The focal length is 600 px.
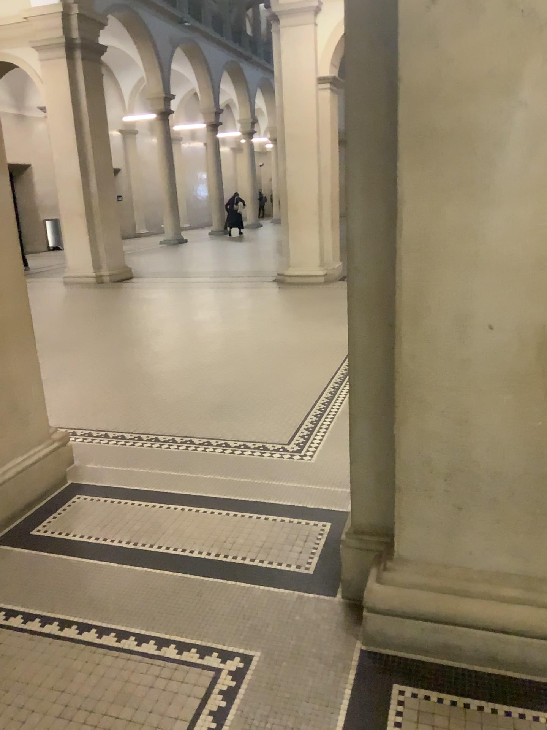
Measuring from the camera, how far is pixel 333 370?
195 inches

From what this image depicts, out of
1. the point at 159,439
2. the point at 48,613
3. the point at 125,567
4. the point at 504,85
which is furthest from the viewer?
the point at 159,439

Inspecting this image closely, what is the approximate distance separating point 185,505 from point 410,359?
5.43 ft

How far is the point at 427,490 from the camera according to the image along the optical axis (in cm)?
194

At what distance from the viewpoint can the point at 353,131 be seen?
197cm

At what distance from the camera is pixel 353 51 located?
6.44 ft

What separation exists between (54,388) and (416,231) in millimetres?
3780

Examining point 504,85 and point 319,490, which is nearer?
point 504,85

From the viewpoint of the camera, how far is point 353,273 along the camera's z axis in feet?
6.72

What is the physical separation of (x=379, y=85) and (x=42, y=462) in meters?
2.45

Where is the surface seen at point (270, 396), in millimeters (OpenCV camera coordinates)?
(-12, 297, 4539)

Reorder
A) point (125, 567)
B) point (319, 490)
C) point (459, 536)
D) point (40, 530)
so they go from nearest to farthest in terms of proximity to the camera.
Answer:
point (459, 536) → point (125, 567) → point (40, 530) → point (319, 490)

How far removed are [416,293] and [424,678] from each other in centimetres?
122

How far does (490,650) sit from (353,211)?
4.88 ft

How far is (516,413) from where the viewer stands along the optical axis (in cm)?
179

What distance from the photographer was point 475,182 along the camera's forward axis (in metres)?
1.65

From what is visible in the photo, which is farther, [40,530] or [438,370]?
[40,530]

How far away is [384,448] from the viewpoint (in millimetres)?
2137

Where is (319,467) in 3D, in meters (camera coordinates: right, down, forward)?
(0.26, 0.62, 3.39)

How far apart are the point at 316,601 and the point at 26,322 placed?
1.94 m

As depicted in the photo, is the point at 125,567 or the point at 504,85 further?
the point at 125,567

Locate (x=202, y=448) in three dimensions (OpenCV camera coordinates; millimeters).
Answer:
(-431, 558, 3703)

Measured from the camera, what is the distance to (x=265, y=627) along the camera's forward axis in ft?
7.02
